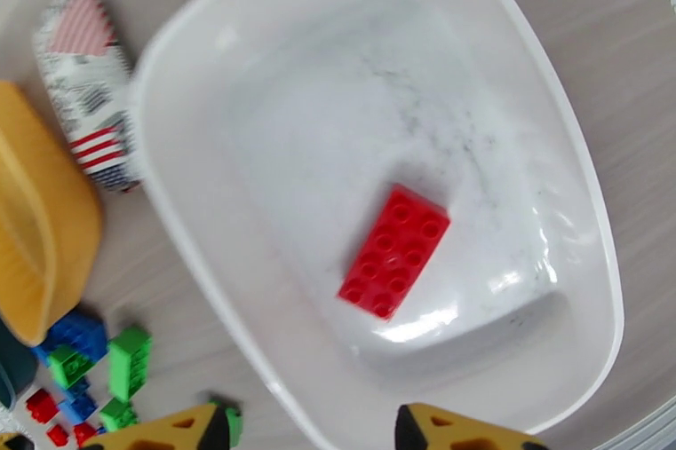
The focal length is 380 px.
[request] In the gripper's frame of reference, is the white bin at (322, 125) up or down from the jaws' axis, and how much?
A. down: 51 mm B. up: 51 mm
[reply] B
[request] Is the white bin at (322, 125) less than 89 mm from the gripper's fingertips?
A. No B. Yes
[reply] A
